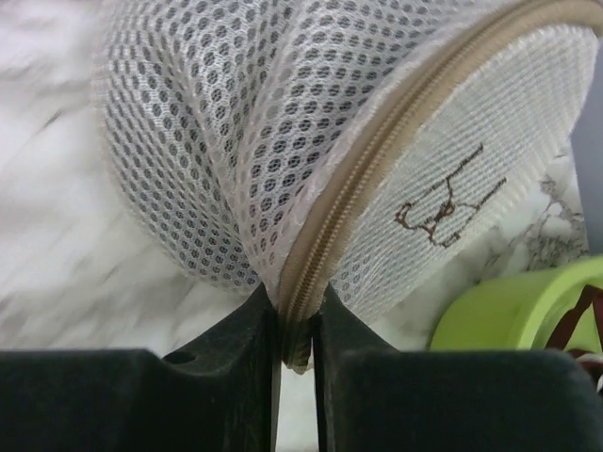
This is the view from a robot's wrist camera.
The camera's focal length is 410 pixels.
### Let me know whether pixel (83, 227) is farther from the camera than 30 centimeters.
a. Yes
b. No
b.

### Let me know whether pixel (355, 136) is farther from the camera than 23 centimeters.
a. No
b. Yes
a.

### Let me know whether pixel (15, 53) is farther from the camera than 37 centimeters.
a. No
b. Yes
a.

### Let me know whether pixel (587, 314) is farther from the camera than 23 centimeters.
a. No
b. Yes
b.

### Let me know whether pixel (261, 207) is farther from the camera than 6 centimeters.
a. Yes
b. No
a.

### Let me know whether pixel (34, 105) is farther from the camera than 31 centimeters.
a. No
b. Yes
a.

